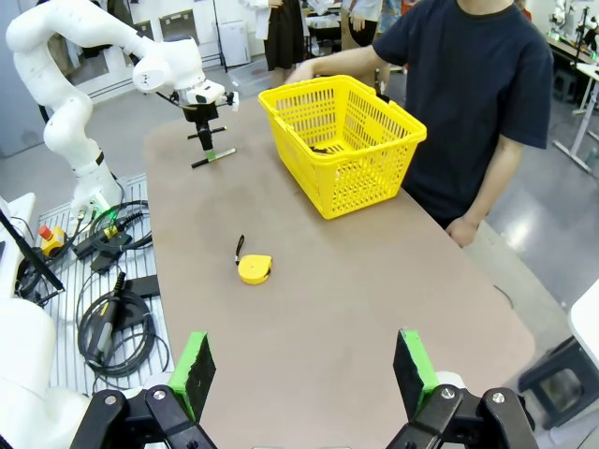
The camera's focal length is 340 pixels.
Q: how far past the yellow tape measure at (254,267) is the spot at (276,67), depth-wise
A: Approx. 169.7 cm.
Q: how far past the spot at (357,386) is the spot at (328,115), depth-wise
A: Approx. 40.1 cm.
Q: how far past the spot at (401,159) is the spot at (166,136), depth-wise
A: Approx. 40.8 cm.
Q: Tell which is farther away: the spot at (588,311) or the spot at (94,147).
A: The spot at (94,147).
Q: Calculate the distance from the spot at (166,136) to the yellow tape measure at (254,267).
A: Approx. 68.7 cm.
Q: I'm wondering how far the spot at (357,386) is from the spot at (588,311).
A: Approx. 54.0 cm.
